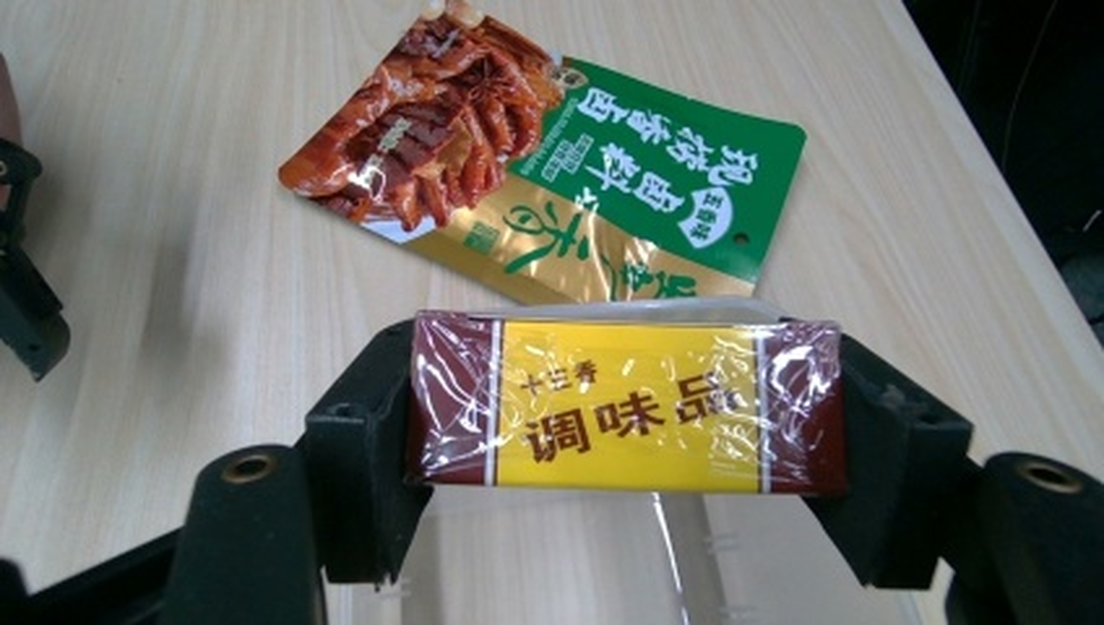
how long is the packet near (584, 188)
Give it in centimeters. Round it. approx. 23 centimetres
